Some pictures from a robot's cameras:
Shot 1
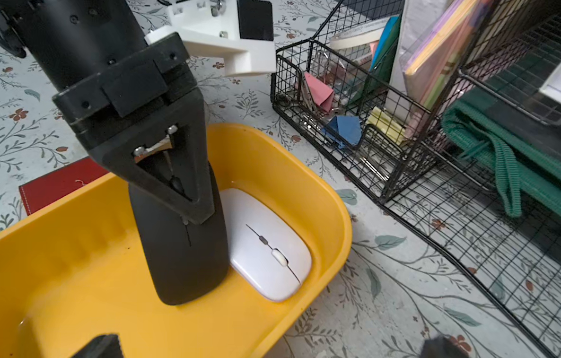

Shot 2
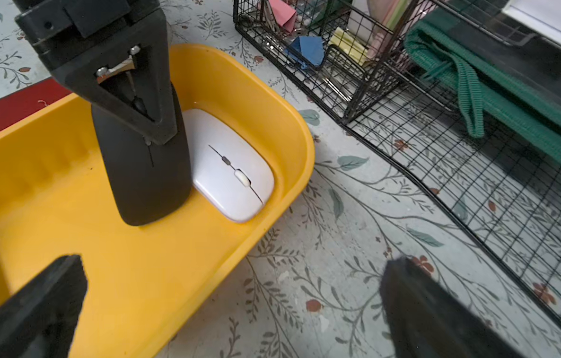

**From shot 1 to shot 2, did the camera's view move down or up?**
Down

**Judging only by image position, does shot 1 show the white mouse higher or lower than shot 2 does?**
Lower

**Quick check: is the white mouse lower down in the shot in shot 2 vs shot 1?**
No

